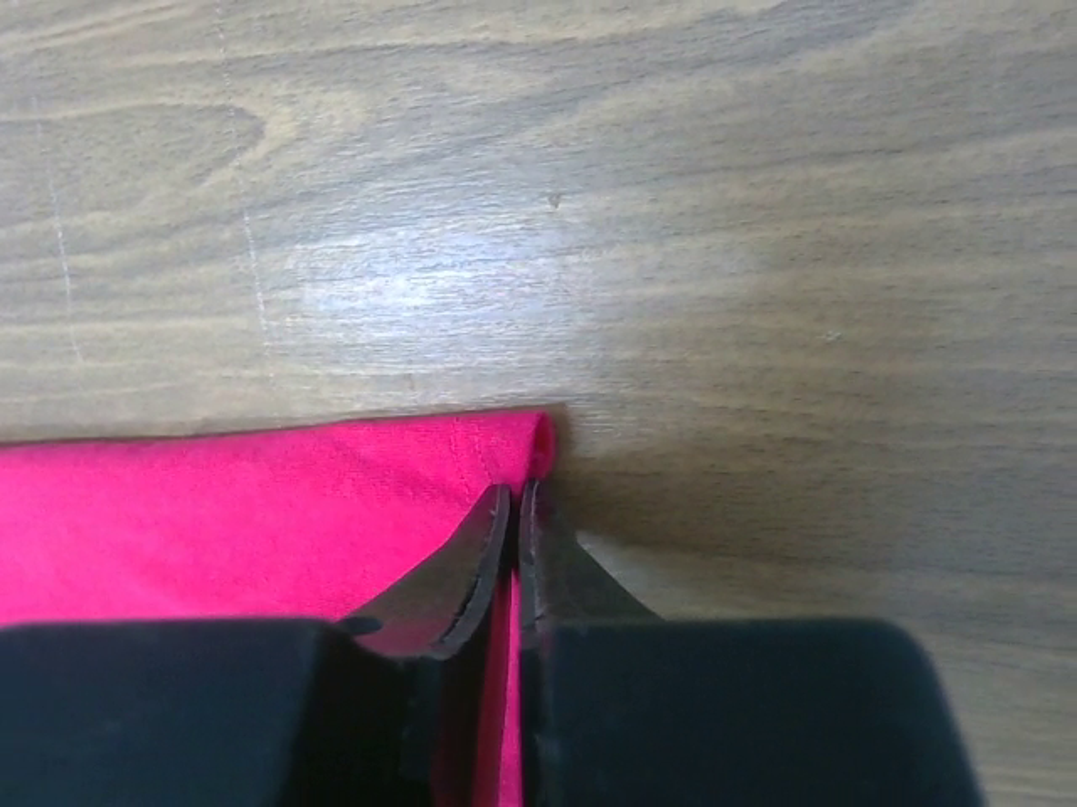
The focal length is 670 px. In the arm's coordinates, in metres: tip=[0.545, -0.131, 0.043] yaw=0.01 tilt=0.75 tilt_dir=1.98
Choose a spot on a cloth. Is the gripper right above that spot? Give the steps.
Cloth: at (293, 522)
Spot straight below the gripper: (530, 485)
Offset right in the picture: about -0.065 m
Offset up in the picture: about -0.014 m
Picture right, in the arm's axes = (cos(yaw), sin(yaw)) = (cos(0.01), sin(0.01)) = (1.000, 0.010)
Picture up, in the arm's axes = (-sin(yaw), cos(yaw)) = (-0.010, 1.000)
Move = offset right * picture right + offset up * picture up = -0.065 * (1.000, 0.010) + (-0.014) * (-0.010, 1.000) = (-0.065, -0.015) m
Target = tip + move = (0.545, -0.131) + (-0.065, -0.015) = (0.480, -0.146) m
Length of the move = sqrt((-0.065)^2 + (-0.015)^2) = 0.067 m
Lined up (within 0.02 m)? 0.067 >= 0.02, so no
